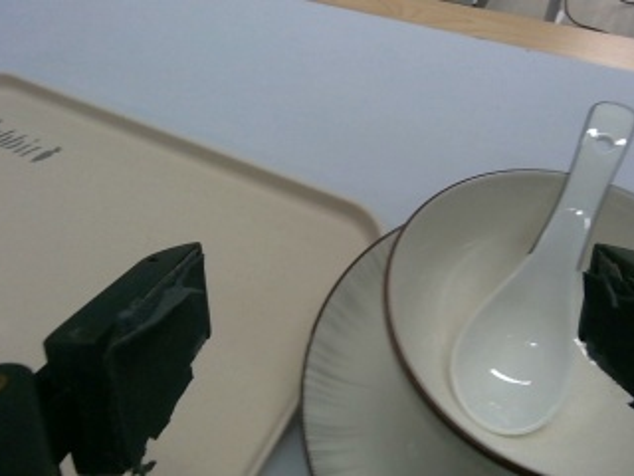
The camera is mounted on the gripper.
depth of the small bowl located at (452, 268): 0.18 metres
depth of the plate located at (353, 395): 0.18 metres
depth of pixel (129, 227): 0.27 metres
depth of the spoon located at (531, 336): 0.16 metres
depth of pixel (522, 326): 0.17 metres
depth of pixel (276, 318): 0.22 metres
